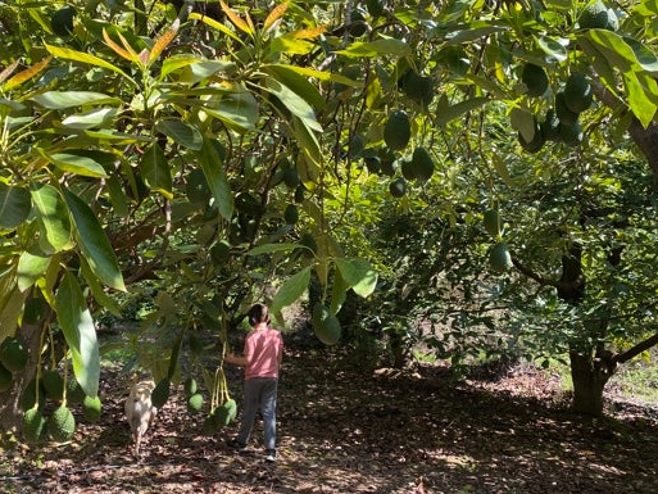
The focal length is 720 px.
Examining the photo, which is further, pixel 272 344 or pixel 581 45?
pixel 272 344

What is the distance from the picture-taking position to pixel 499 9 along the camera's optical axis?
1618mm

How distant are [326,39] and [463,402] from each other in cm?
669

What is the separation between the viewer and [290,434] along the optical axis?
20.0ft

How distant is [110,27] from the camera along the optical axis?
1.24 meters

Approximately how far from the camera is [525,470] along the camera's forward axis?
5.50 metres

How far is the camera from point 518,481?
521 cm

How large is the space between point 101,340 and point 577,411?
5.64m

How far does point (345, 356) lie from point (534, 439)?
358cm

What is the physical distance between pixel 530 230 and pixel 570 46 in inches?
149

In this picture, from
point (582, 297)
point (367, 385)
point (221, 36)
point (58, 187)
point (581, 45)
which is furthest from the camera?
point (367, 385)

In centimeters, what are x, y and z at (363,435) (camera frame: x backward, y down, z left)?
(-625, 163, -30)

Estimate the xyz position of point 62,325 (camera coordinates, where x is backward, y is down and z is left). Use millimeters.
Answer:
(-840, 92, 315)

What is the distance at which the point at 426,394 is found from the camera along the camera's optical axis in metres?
7.86

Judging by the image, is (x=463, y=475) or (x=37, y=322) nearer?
(x=37, y=322)

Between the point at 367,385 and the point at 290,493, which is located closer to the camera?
the point at 290,493

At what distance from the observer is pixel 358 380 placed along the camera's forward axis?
848cm

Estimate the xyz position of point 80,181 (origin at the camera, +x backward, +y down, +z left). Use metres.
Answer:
(-1.36, -0.12, 0.48)

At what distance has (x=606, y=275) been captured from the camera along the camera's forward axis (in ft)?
19.6

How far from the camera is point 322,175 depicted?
1369 mm

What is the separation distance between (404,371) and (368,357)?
2.32ft

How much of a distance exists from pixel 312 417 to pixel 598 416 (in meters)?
2.90

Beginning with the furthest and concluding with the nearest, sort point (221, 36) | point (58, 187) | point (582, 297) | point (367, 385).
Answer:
1. point (367, 385)
2. point (582, 297)
3. point (221, 36)
4. point (58, 187)
